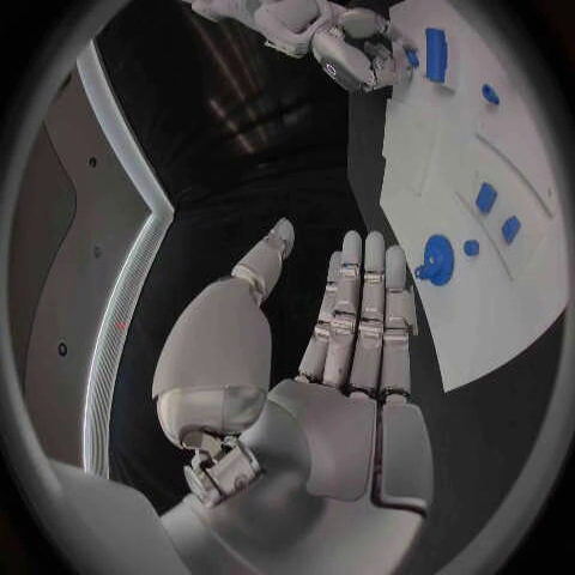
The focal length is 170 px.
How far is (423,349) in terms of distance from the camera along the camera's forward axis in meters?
0.253

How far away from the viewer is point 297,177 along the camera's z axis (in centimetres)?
107.8

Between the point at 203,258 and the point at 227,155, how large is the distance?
0.642 meters

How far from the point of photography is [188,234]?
1.170 metres

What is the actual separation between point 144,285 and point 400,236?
5.739 ft

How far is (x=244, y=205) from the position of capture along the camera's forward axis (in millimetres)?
1104

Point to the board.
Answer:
(479, 312)

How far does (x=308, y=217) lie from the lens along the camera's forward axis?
92.8 cm

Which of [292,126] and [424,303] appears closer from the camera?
[424,303]

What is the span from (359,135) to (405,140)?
250mm

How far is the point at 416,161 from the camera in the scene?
7.11 inches

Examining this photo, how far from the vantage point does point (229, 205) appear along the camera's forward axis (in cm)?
115.2

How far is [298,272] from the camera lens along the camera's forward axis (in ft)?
2.689

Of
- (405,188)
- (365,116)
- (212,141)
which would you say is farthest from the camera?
(212,141)

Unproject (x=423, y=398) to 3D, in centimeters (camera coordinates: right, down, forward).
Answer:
(26.9, 17.9, 23.7)

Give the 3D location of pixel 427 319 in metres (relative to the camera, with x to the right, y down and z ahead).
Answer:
(0.248, 0.045, 0.234)

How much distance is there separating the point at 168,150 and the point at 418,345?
1.707 meters

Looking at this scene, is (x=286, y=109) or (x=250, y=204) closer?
(x=286, y=109)
